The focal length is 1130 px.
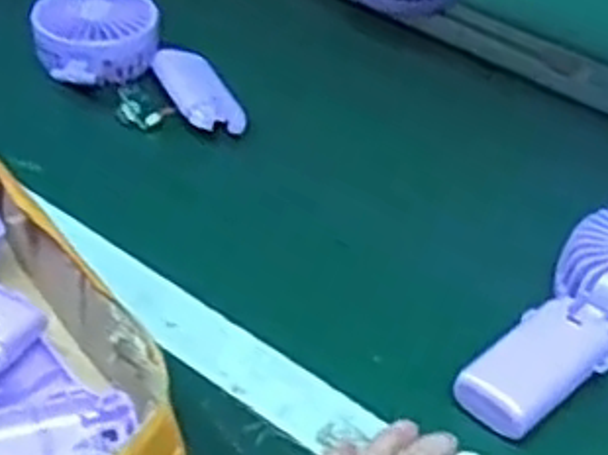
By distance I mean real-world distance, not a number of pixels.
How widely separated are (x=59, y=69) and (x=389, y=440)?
407mm

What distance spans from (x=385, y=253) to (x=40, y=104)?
270 millimetres

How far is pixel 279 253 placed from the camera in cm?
78.7

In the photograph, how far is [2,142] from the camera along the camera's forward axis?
0.791 meters

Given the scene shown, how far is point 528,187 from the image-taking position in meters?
0.781

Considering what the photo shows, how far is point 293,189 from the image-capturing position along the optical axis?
0.791 metres

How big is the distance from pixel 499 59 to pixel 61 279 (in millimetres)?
425

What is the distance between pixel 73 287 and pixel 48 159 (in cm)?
21.7

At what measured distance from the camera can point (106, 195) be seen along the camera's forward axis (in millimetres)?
773

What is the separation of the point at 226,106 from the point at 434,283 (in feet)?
0.623

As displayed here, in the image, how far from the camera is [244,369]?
605 millimetres

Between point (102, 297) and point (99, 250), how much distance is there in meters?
0.104

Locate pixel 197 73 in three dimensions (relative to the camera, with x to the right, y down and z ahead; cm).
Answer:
(-7.8, -11.1, 82.5)

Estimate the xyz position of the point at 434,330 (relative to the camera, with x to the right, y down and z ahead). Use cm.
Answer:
(8.8, 7.0, 76.6)

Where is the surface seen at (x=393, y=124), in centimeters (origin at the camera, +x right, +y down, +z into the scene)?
(6.3, -7.2, 81.1)

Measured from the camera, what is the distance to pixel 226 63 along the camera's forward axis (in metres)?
0.862

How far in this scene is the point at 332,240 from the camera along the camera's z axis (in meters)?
0.788

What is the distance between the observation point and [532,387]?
58.8 centimetres
